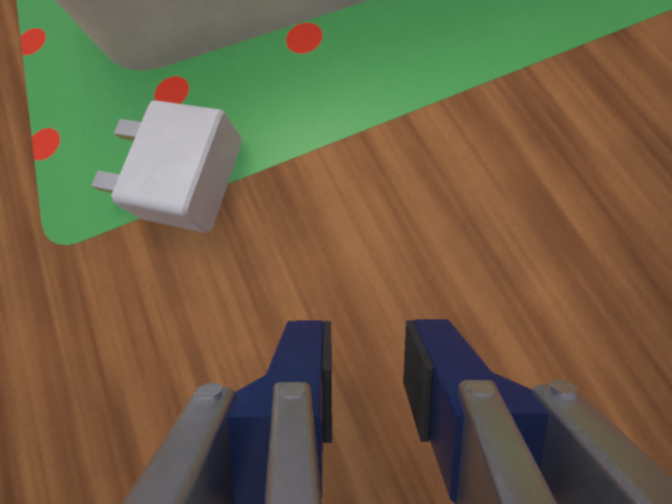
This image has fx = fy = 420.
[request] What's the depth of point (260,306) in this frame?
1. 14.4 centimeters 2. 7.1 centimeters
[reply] 1. 14.4 centimeters
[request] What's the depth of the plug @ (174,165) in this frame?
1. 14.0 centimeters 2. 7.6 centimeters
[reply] 1. 14.0 centimeters
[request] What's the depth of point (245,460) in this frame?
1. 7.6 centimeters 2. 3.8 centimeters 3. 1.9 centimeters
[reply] 1. 7.6 centimeters
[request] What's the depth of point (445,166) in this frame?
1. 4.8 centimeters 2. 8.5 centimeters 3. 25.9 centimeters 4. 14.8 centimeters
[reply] 4. 14.8 centimeters
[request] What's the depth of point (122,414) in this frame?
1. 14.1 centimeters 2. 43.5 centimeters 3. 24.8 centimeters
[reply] 1. 14.1 centimeters
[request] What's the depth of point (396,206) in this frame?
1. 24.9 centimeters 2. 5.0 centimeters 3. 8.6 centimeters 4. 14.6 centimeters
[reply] 4. 14.6 centimeters
